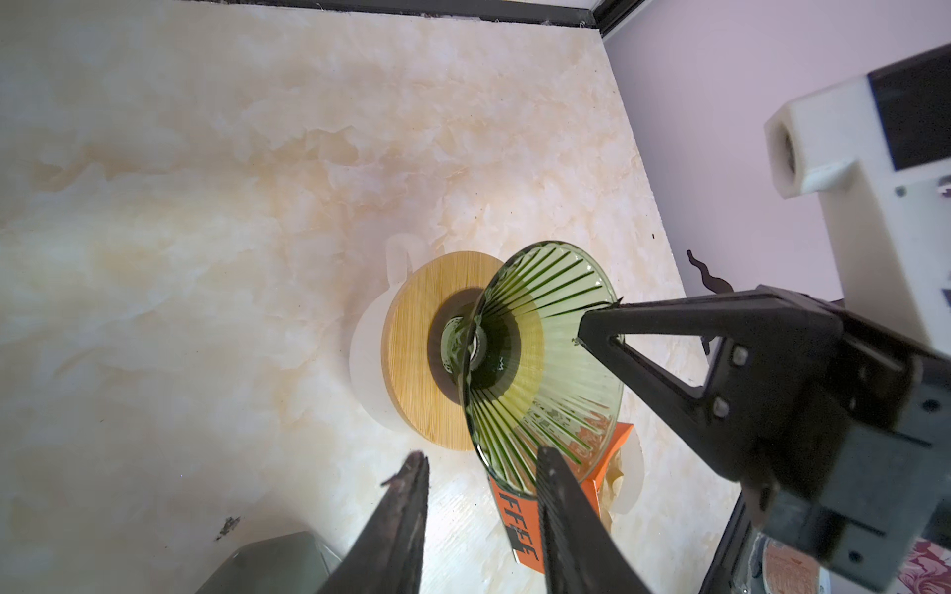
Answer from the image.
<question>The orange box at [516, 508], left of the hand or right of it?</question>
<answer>I'm going with right.</answer>
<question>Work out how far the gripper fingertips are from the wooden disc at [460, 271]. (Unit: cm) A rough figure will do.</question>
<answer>roughly 11 centimetres</answer>
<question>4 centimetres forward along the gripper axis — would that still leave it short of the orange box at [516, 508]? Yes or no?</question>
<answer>yes</answer>
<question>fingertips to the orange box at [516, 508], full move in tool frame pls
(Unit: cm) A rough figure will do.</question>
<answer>Go 3 centimetres to the right, 18 centimetres down and 10 centimetres forward.</answer>
